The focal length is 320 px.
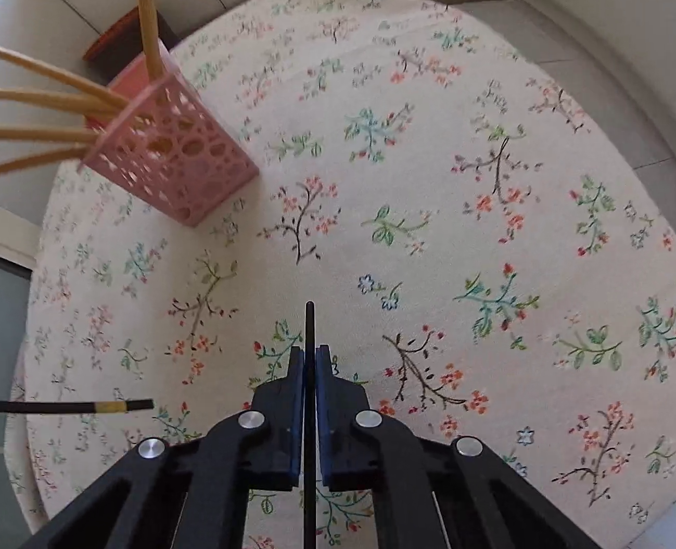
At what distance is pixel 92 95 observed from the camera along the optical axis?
13.6 centimetres

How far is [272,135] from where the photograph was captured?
217 mm

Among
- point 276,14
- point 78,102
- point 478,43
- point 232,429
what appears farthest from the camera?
point 276,14

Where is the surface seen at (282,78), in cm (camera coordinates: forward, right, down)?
(23.8, -4.5, -17.0)

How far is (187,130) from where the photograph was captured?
15.2 centimetres

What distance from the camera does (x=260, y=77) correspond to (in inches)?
9.77

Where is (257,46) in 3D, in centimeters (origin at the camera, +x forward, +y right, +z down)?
(26.7, -7.9, -24.2)

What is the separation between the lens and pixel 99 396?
0.194m

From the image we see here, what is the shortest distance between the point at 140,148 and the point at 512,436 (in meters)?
0.241

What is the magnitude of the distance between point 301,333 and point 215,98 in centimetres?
23.9

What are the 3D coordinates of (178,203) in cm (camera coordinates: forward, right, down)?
(18.9, -10.4, -4.8)

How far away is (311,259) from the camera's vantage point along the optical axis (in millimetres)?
177

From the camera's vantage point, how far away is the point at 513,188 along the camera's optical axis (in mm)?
157

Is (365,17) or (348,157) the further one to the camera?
(365,17)

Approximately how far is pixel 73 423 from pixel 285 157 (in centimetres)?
29.9

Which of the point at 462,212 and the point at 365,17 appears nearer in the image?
the point at 462,212

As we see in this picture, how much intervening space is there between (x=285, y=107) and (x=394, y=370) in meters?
0.203

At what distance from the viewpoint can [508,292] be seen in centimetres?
14.4

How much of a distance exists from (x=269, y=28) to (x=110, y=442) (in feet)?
1.415

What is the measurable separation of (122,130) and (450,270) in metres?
0.183

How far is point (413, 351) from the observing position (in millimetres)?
148

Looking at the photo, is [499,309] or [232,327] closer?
[499,309]

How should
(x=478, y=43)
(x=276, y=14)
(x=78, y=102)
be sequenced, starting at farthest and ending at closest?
(x=276, y=14), (x=478, y=43), (x=78, y=102)
